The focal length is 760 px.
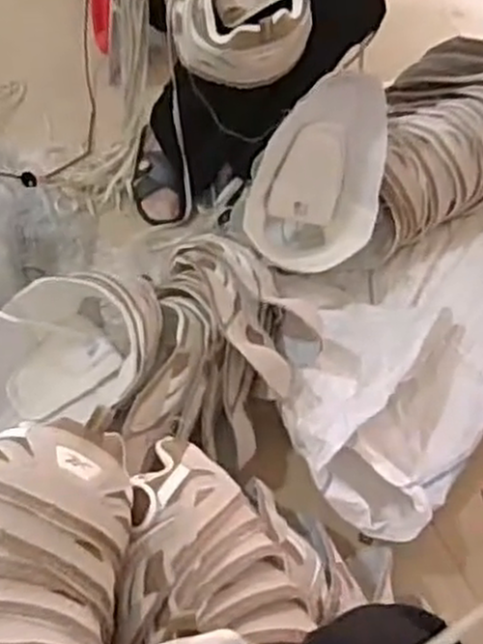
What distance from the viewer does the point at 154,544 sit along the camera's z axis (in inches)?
24.48

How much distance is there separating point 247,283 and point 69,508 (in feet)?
1.521

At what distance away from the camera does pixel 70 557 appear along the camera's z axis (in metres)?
0.570

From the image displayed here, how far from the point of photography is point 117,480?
615 millimetres

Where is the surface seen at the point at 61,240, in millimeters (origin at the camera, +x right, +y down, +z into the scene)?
(-292, -130, 1228)

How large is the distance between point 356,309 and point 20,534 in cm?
64.7

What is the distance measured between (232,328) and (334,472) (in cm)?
21.6

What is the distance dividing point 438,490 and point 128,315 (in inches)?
17.14

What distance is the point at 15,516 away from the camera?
0.563m

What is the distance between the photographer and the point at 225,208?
119.4 centimetres

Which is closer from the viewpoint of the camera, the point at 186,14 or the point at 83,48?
the point at 186,14

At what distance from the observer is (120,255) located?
116.2 cm

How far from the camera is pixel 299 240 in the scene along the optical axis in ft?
3.764

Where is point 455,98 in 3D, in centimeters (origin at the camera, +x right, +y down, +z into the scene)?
(29.5, -30.8, 108.0)

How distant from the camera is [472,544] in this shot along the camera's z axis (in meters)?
0.940

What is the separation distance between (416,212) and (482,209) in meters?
0.142

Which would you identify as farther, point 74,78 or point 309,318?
point 74,78

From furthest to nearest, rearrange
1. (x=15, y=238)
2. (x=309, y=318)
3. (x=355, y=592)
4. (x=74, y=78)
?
(x=74, y=78)
(x=15, y=238)
(x=309, y=318)
(x=355, y=592)

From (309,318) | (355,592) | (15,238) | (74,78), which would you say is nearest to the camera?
(355,592)

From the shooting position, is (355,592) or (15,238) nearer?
(355,592)

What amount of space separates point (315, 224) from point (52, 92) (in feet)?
2.313

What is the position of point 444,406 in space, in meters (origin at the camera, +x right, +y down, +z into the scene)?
(0.263, 0.110, 1.002)

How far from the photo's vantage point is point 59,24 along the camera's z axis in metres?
1.613
